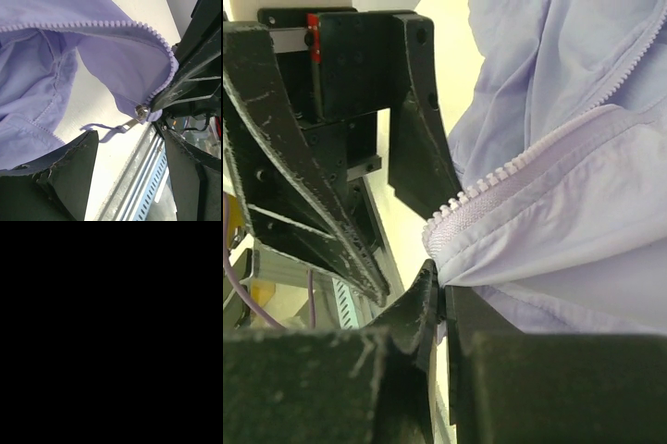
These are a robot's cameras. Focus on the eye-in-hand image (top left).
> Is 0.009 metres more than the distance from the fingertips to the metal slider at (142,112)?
Nope
